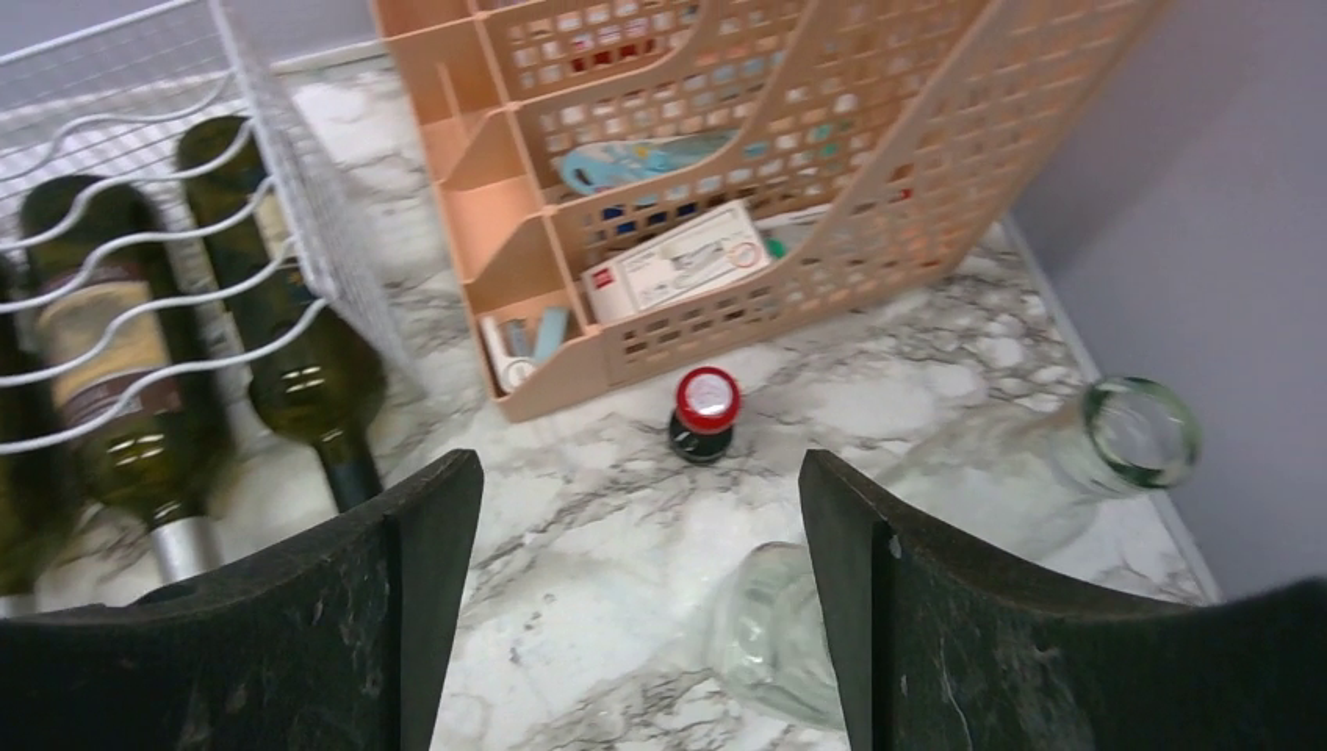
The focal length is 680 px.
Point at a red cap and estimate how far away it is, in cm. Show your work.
Pixel: (706, 390)
Edge pixels: (708, 366), (708, 432)
Apparent span = 432 - 366 = 66 px
Physical span ≈ 3.5 cm
Distance from the camera = focal length · physical span / apparent span = 680 · 3.5 / 66 = 36.1 cm
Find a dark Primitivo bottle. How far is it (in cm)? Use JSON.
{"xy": [39, 496], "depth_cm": 35.8}
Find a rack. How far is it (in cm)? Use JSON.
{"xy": [108, 89], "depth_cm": 51.5}
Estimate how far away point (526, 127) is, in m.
0.420
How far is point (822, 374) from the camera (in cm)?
44.4
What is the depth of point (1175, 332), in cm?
42.4
